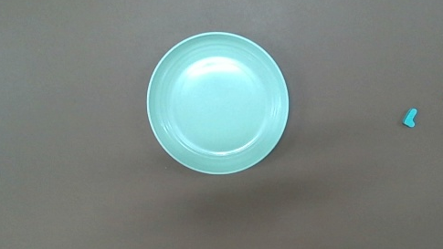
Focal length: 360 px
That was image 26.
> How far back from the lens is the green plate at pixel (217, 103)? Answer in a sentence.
In camera coordinates, the green plate at pixel (217, 103) has a depth of 19.9in.
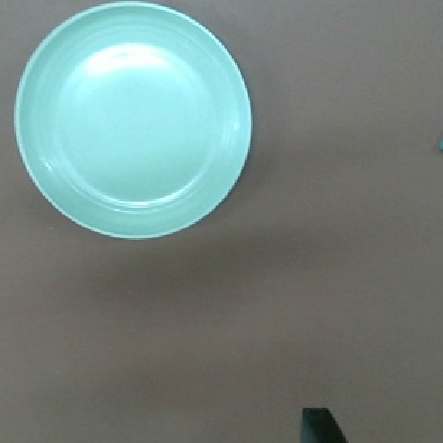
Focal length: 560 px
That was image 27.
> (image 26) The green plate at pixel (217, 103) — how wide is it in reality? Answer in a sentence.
The real width of the green plate at pixel (217, 103) is roughly 7.8in.
